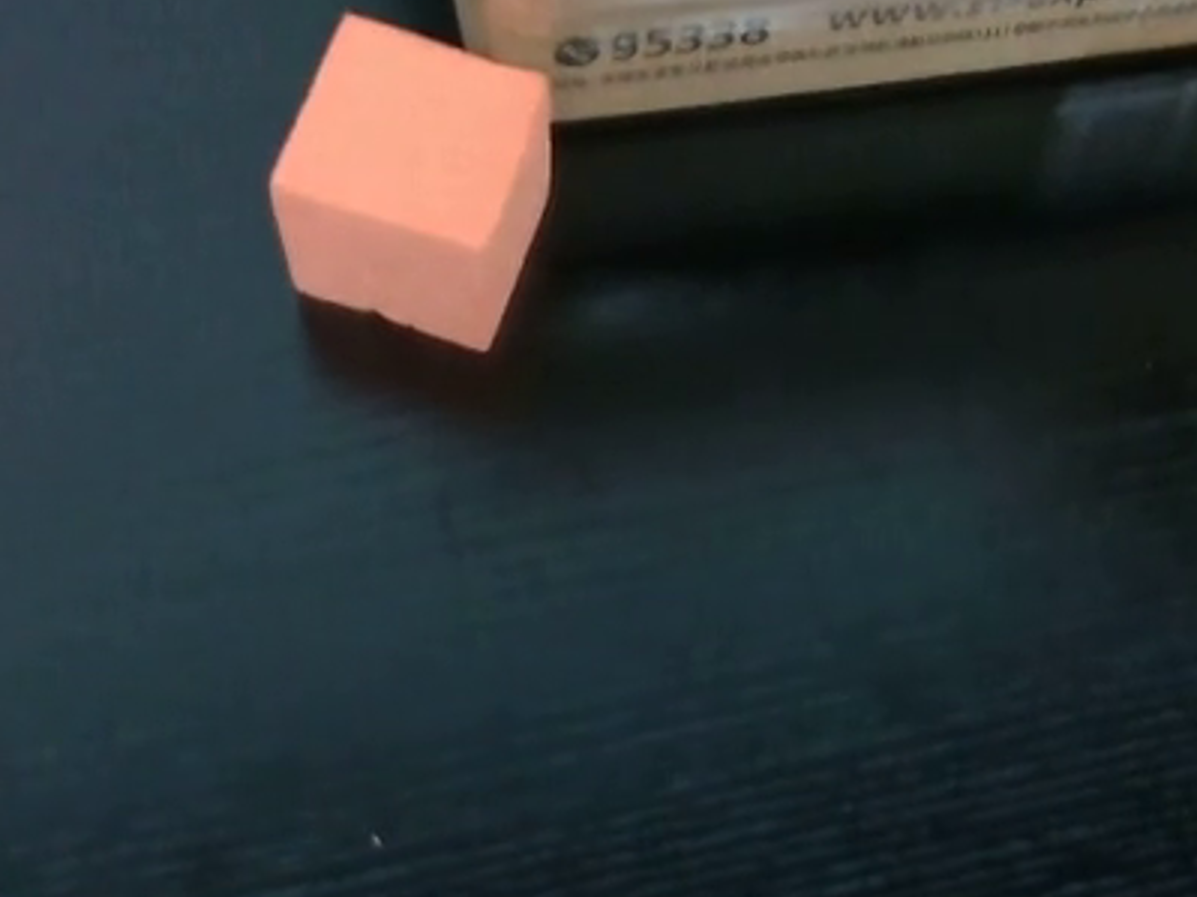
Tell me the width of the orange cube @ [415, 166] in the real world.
about 46 millimetres

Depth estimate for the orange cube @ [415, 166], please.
about 316 millimetres

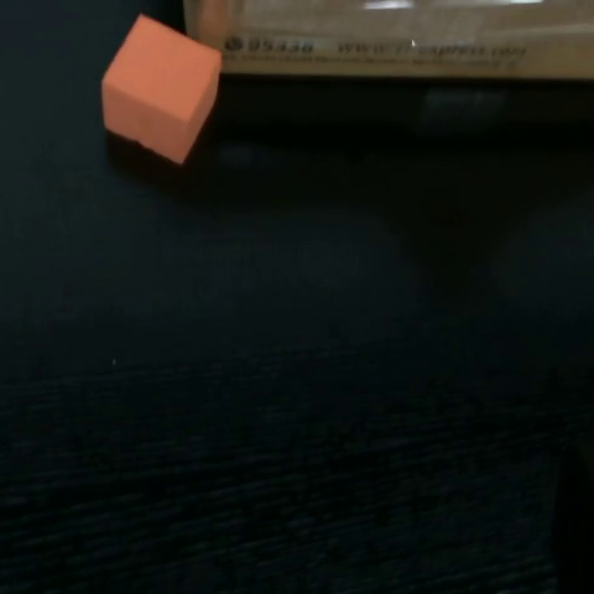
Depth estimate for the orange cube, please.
about 315 millimetres

